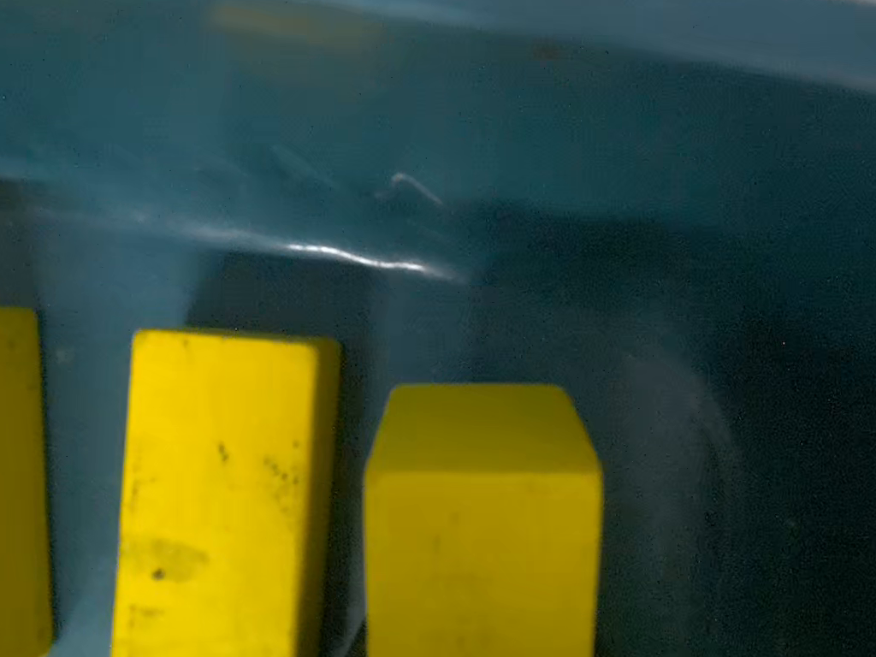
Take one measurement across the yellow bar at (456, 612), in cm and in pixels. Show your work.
Actual span ≈ 2.6 cm
Endpoints: (366, 612), (595, 612)
Span in pixels = 595 − 366 = 229 px
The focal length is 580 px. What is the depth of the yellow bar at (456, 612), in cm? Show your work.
Distance = focal length × actual span ÷ span in pixels = 580 × 2.6 ÷ 229 = 6.6 cm
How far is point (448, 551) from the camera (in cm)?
6.3
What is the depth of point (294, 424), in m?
0.085
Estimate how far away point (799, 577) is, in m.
0.095
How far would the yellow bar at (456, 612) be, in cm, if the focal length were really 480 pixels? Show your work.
Distance = focal length × actual span ÷ span in pixels = 480 × 2.6 ÷ 229 = 5.4 cm
